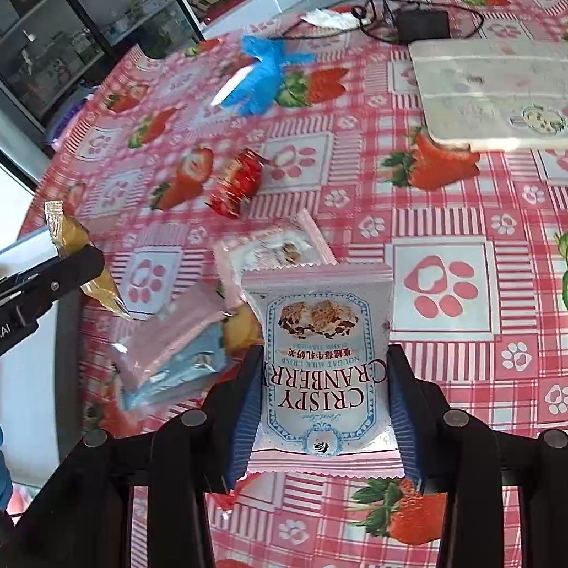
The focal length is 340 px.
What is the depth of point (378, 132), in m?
0.283
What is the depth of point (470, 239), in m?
0.215
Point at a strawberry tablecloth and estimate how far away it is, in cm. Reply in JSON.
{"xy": [487, 276], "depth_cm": 20.1}
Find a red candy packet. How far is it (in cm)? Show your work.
Position in the image: (237, 182)
Endpoints: (217, 213), (259, 155)
Span in pixels = √((259 − 217)² + (213 − 155)²) = 72 px
Actual span ≈ 6.0 cm
Distance from the camera = focal length × actual span ÷ span in pixels = 340 × 6.0 ÷ 72 = 28.3 cm
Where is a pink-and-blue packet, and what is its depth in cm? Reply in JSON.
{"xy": [173, 358], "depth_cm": 20.4}
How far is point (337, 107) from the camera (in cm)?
31.4
